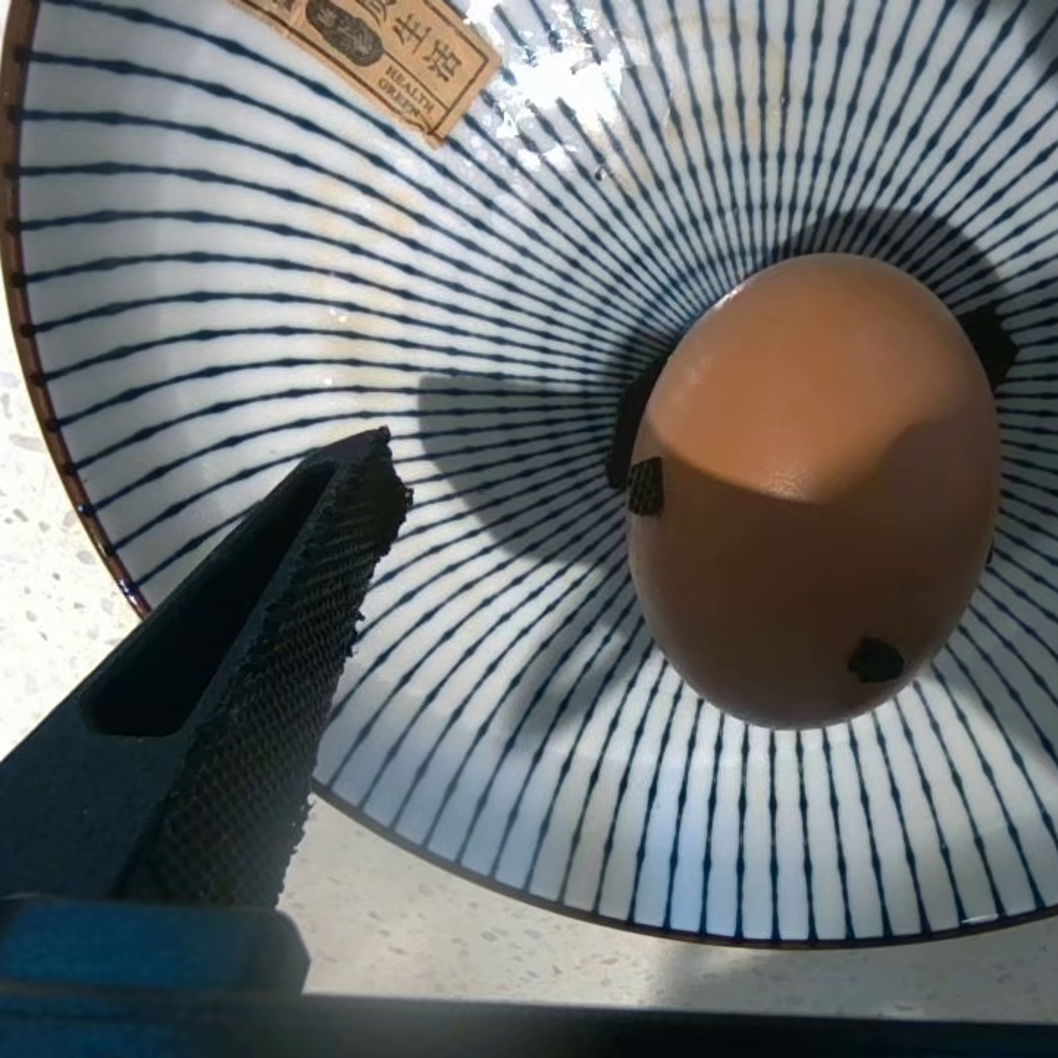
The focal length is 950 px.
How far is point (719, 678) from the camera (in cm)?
11.1
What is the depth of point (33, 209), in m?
0.102
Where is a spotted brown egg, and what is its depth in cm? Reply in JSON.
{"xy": [813, 487], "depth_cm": 9.6}
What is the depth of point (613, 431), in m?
0.142
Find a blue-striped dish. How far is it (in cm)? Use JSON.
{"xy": [312, 222], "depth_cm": 12.1}
